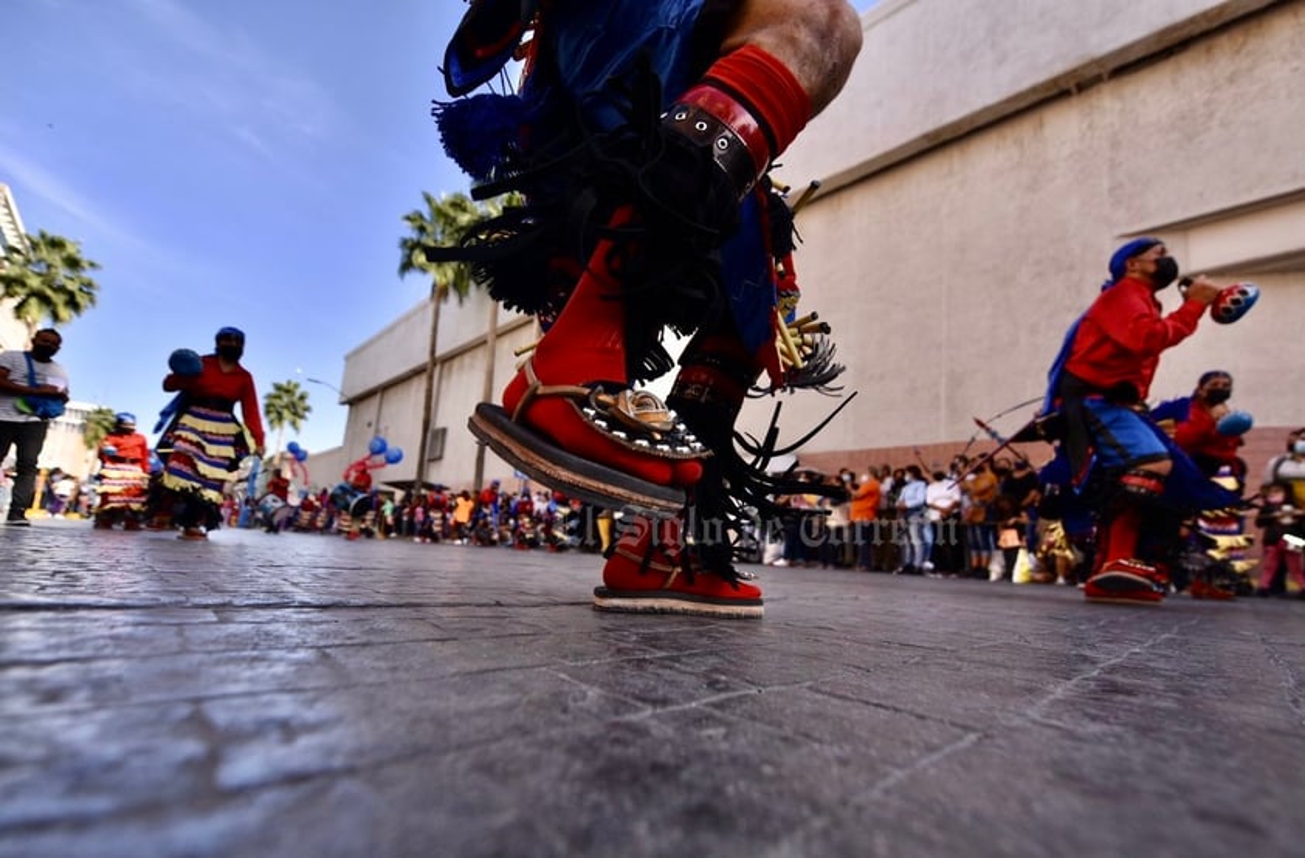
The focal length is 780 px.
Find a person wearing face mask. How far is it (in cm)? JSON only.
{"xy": [1122, 418], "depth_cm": 391.8}
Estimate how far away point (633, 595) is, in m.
2.294
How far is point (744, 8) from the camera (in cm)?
217.0
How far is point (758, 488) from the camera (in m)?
2.517
